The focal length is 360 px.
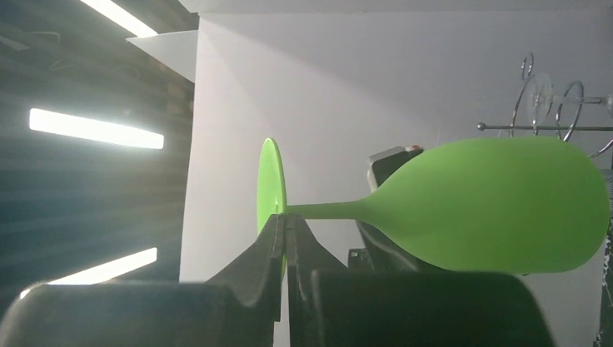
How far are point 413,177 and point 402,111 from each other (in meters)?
0.710

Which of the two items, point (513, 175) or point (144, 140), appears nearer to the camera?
point (513, 175)

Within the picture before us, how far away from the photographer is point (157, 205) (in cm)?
308.6

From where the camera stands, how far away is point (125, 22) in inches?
80.90

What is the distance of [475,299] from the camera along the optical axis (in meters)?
0.033

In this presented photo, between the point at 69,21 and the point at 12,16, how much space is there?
13.39 inches

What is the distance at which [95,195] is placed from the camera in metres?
2.461

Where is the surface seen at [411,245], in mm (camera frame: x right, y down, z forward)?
(53, 36, 186)

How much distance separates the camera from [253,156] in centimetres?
92.3

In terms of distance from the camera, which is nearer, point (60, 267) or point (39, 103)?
point (39, 103)

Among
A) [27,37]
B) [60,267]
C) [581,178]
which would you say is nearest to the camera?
[581,178]

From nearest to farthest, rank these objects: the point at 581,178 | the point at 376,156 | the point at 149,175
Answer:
the point at 581,178
the point at 376,156
the point at 149,175

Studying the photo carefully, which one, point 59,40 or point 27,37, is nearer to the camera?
point 27,37

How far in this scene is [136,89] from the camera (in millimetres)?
2684

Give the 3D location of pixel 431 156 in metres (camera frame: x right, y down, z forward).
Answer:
(0.066, -0.009, 0.196)

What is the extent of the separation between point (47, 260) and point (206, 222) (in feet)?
6.046

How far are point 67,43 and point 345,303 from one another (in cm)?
264.6

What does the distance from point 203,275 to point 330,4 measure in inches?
29.57

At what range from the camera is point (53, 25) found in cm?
199.9

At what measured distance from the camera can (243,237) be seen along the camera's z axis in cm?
93.0

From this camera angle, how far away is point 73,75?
85.42 inches

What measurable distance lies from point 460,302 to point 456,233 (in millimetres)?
158

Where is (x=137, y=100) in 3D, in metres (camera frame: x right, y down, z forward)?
(-1.304, -0.566, 2.724)
